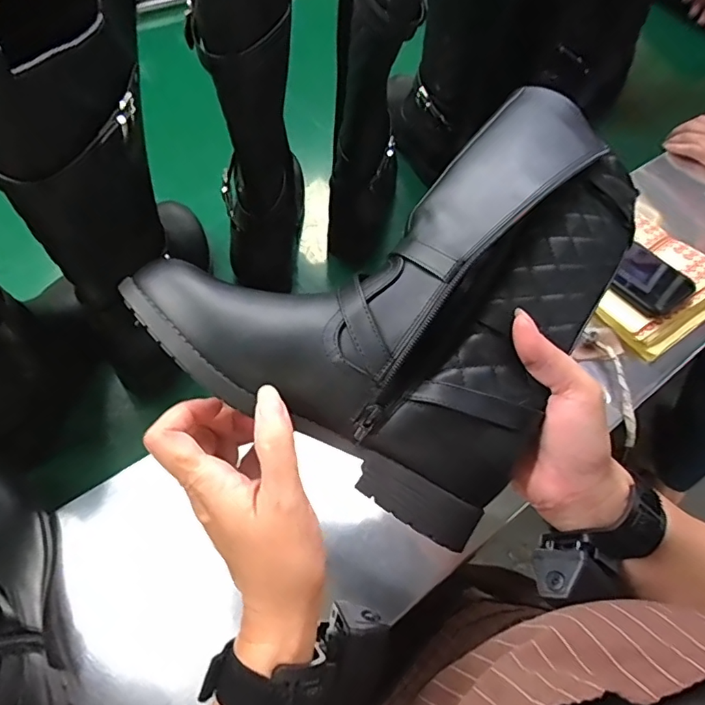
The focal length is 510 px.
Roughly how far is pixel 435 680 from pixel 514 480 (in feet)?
0.451

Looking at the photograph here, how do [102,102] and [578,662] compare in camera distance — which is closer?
[578,662]

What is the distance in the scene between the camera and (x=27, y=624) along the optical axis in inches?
13.35

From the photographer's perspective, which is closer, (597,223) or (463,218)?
(463,218)

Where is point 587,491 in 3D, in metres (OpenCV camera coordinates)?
(0.139, 0.082, 0.302)

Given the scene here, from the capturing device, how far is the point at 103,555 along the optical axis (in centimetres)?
71.0

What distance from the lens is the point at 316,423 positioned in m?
0.294

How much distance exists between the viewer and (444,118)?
671mm

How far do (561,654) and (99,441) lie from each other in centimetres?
43.1

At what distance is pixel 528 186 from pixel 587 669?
269 millimetres

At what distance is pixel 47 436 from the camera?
1.503 feet

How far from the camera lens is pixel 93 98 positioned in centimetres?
30.9

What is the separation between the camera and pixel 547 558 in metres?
0.305

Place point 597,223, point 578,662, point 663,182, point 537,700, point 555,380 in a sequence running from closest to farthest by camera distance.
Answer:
point 537,700
point 578,662
point 555,380
point 597,223
point 663,182

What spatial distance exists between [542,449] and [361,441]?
0.368 feet

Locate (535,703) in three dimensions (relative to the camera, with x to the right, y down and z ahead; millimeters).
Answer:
(73, 141, 204)

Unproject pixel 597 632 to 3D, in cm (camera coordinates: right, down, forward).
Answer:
(11.7, 13.4, 24.3)

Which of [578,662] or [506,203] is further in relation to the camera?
[506,203]

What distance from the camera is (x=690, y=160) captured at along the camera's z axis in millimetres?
811

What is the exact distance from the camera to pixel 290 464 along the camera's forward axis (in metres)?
0.258

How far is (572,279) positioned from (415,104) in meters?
0.479

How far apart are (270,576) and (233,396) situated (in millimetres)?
95

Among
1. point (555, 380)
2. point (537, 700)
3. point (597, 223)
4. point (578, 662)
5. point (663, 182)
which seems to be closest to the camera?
point (537, 700)
